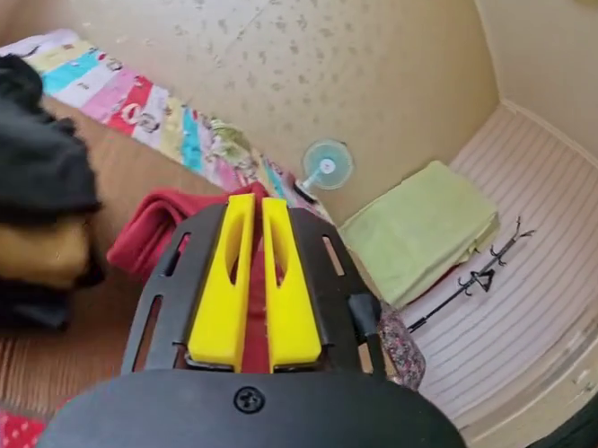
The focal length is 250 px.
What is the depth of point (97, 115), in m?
0.770
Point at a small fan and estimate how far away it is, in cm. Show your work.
Position in the image: (328, 165)
Edge pixels: (310, 146), (333, 189)
Apparent size = √((333 - 310)² + (189 - 146)²) = 49 px
Real size ≈ 34.5 cm
Distance from the camera = focal length × real size / apparent size = 250 × 34.5 / 49 = 176.0 cm
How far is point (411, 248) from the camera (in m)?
2.027
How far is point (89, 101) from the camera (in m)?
0.793
